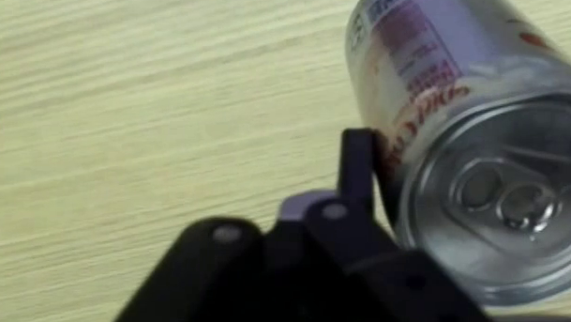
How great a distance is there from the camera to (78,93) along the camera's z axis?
0.40 m

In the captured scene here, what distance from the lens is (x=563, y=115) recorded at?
0.13 meters

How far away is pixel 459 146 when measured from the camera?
0.14 m

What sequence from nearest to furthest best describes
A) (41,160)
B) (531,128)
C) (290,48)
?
(531,128)
(290,48)
(41,160)

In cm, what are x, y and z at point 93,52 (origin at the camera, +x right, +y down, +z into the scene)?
(-10.4, -6.0, 38.5)

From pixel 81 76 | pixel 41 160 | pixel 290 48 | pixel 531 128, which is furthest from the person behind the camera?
pixel 41 160

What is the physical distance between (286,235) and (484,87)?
0.163ft

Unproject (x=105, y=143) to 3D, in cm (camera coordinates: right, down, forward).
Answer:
(-10.3, -1.1, 41.5)

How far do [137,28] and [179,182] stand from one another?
9.8cm

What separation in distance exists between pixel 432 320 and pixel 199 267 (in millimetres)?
40

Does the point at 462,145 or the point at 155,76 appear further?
the point at 155,76

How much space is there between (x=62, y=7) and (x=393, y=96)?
10.63 inches

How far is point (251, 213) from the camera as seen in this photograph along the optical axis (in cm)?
42.6

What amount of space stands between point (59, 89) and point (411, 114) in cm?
30.0

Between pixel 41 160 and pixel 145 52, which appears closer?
pixel 145 52

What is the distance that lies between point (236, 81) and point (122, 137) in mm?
79

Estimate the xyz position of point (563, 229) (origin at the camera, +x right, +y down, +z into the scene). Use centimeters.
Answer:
(5.9, 1.5, 14.2)

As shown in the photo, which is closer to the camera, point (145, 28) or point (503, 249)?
point (503, 249)

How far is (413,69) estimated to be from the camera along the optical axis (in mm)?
153

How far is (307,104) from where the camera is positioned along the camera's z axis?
1.253 ft

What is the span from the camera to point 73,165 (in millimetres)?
426

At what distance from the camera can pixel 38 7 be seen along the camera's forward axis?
1.233 ft

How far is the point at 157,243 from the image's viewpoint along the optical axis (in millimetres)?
448
